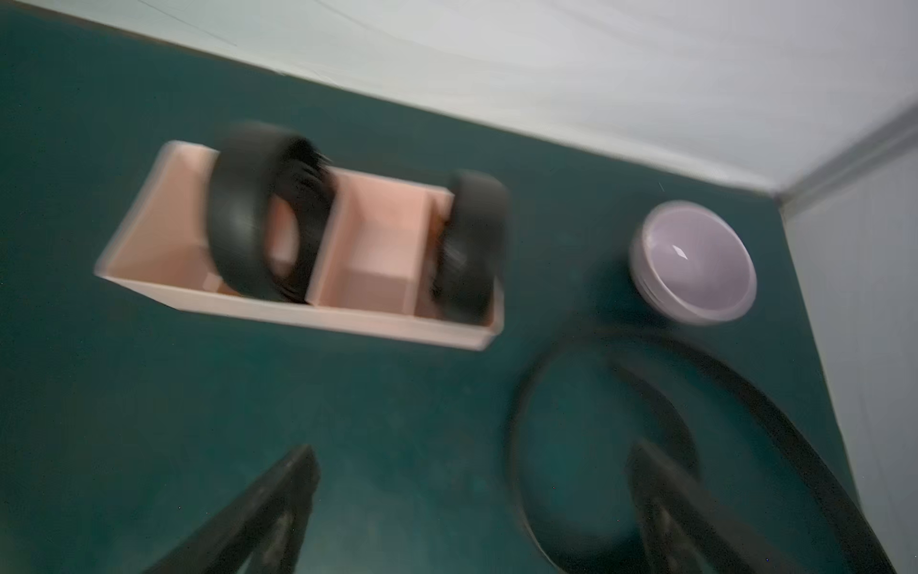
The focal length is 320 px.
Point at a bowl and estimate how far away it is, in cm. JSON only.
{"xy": [696, 264], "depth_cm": 37.3}
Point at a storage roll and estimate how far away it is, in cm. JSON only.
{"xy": [237, 220], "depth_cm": 19.7}
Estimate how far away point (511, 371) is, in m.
0.327
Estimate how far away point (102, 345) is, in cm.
28.3
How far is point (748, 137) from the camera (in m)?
0.408
